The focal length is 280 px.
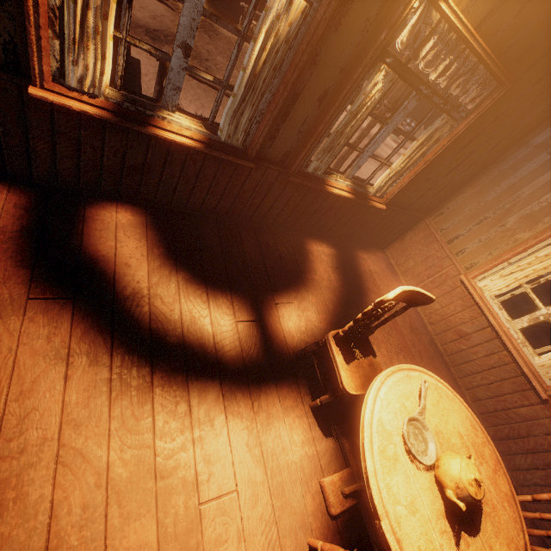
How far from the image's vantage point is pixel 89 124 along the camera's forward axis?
79.5 inches

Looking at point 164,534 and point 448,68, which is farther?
point 448,68

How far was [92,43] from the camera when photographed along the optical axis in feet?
5.40

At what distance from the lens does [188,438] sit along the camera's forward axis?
1.85 metres

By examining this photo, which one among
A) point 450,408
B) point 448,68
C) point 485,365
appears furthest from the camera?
point 485,365

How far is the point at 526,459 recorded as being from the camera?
3.16 m

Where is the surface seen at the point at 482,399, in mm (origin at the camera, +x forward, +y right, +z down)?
(3543, 2663, 1600)

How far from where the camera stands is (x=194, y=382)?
206 centimetres

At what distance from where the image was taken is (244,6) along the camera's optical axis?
10594 millimetres

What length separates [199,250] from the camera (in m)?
2.77

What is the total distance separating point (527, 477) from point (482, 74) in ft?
14.0

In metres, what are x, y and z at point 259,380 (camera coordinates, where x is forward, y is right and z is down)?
(2.34, -0.14, 0.89)

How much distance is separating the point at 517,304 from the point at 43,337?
6.01 m

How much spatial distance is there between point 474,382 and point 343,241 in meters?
2.58

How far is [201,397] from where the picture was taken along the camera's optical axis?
2031mm

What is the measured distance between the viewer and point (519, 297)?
4.69 meters

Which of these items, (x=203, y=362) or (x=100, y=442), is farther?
(x=203, y=362)

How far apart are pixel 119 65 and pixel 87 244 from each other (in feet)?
4.27

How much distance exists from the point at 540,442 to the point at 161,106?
5.04 m

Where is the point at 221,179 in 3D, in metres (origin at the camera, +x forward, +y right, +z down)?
(2.73, -0.53, -0.95)

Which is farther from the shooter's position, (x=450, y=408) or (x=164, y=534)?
(x=450, y=408)

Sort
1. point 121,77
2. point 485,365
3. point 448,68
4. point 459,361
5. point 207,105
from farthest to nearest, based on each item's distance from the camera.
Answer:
point 207,105 > point 459,361 > point 485,365 > point 448,68 > point 121,77

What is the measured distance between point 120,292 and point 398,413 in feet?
7.20
